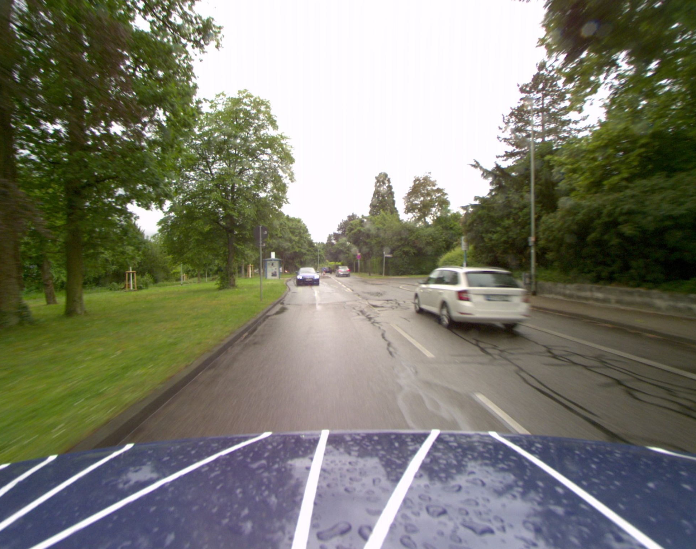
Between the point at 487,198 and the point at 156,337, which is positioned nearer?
the point at 156,337

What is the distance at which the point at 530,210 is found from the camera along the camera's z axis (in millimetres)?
15610

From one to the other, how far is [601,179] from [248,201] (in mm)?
18640

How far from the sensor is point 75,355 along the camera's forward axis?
17.8 feet

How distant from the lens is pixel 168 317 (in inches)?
371

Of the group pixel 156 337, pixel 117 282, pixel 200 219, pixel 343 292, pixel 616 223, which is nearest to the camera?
pixel 156 337

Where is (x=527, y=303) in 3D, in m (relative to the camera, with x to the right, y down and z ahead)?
(2.98, 0.48, 5.74)

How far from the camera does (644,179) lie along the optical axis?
12.4 meters

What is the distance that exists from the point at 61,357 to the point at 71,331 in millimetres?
3281

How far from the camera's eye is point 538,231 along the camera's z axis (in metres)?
16.3

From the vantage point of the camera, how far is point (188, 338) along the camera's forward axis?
6.63 metres

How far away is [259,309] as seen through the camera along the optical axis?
10.9 meters

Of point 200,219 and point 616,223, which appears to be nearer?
point 616,223

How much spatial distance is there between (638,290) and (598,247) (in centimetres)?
184

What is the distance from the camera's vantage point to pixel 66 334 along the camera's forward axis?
7298mm

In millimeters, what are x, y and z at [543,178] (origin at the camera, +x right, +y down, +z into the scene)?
(9219, -4597, 16143)

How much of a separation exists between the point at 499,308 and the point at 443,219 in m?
35.9

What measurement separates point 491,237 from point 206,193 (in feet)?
52.4

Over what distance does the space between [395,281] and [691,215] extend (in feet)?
76.7

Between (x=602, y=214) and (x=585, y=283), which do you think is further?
(x=585, y=283)

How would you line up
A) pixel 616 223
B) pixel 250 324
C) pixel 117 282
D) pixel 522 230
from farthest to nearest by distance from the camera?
pixel 117 282 > pixel 522 230 > pixel 616 223 > pixel 250 324

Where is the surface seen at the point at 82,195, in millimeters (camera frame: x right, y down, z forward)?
(-8959, -2642, 10304)

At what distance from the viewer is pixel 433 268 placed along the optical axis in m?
38.9
